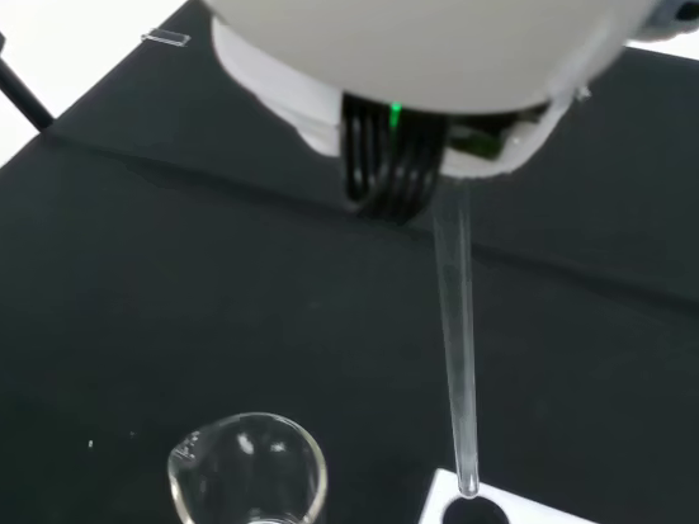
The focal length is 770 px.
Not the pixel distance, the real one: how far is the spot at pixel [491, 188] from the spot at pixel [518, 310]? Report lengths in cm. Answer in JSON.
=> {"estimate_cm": 13.2}
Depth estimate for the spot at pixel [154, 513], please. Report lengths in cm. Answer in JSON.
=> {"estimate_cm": 43.5}
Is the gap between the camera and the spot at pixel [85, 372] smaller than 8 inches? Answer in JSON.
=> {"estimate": false}
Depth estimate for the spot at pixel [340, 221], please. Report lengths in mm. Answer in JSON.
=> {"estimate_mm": 607}
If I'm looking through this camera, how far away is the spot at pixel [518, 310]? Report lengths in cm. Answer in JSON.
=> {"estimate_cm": 54.4}
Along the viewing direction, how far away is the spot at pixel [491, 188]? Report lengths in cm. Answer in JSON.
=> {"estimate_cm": 63.6}
